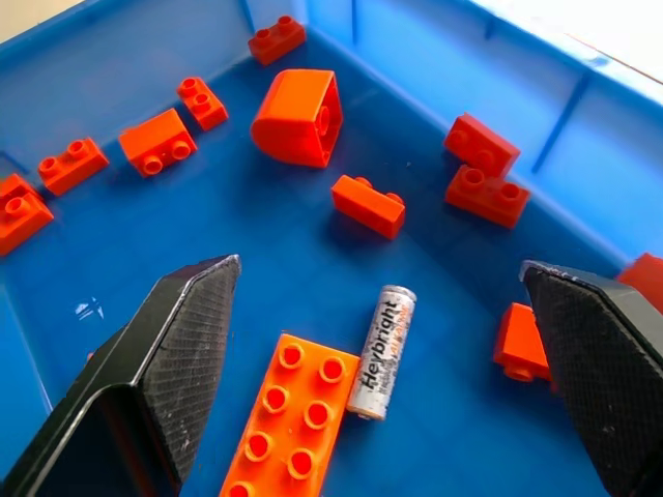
Prompt: Which one's further back, pixel (575, 236) or the battery?
Response: Pixel (575, 236)

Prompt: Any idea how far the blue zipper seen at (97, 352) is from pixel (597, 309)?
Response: Blue zipper not visible

Prompt: Estimate the camera's range to pixel (618, 461).
Response: 0.066m

Prompt: Depth reading at pixel (424, 76)?
Response: 0.194m

